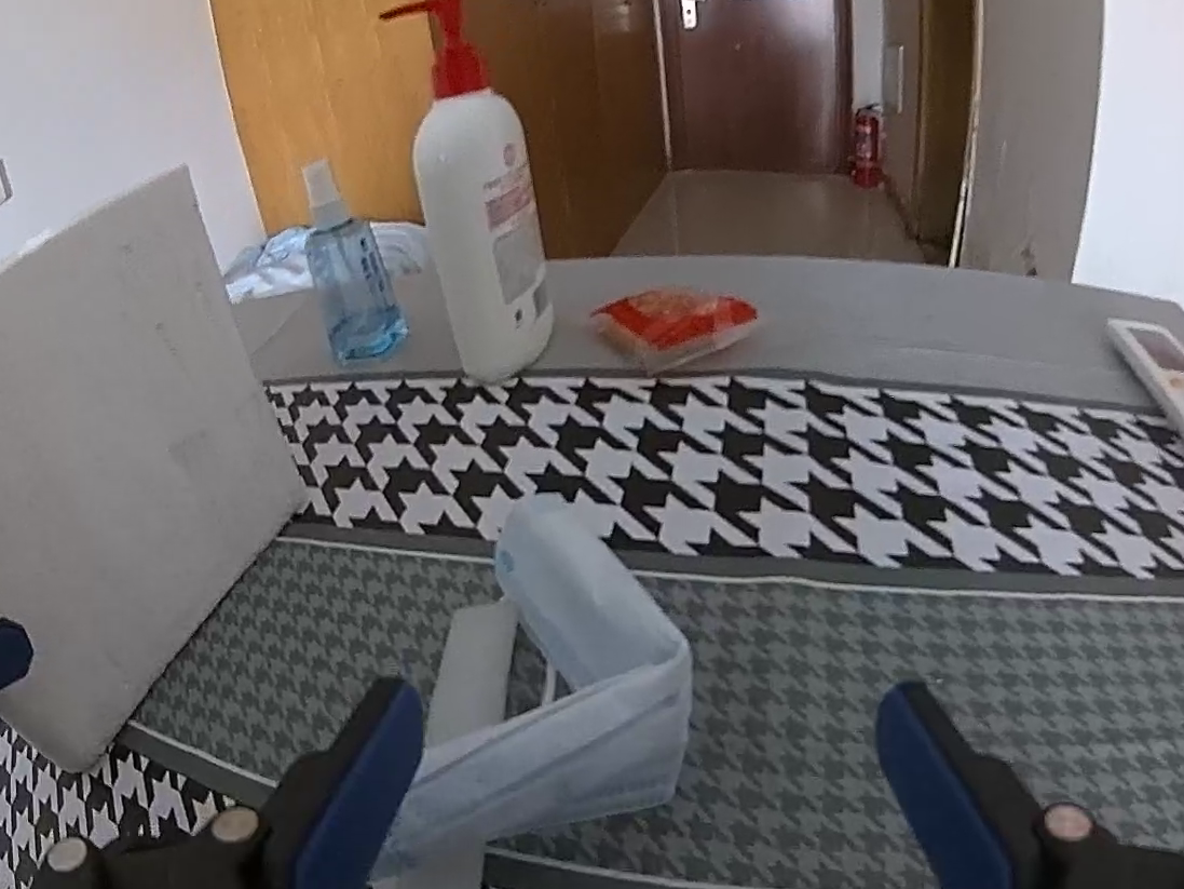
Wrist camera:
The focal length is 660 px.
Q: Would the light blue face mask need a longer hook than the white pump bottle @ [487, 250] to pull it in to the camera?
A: no
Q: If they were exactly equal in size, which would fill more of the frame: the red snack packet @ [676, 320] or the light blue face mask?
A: the light blue face mask
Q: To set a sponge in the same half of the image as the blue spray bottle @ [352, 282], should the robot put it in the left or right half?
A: left
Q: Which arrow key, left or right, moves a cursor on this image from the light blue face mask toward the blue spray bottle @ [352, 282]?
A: left
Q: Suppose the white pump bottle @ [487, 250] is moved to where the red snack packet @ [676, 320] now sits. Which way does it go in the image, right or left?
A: right
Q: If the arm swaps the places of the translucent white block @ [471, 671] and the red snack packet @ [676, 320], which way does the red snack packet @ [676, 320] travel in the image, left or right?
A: left
